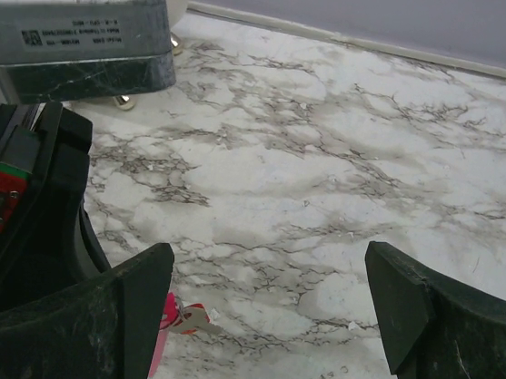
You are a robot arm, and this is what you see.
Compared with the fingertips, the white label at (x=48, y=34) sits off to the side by 2 inches to the left.
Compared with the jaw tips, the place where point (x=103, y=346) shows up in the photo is lower.
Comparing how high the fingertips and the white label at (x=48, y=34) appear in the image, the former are lower.
